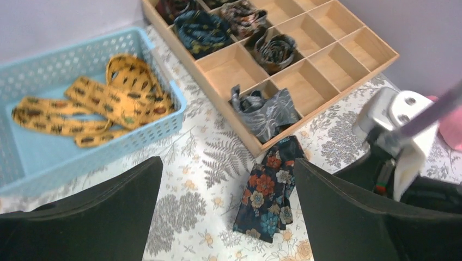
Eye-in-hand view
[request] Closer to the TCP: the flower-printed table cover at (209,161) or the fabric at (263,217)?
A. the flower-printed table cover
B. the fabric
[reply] B
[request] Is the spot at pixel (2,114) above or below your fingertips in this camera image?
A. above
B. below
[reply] A
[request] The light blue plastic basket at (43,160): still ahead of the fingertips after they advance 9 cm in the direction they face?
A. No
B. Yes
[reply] B
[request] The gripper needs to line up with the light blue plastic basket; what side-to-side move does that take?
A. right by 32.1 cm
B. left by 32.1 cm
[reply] B
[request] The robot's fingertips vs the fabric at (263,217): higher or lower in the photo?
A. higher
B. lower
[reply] A
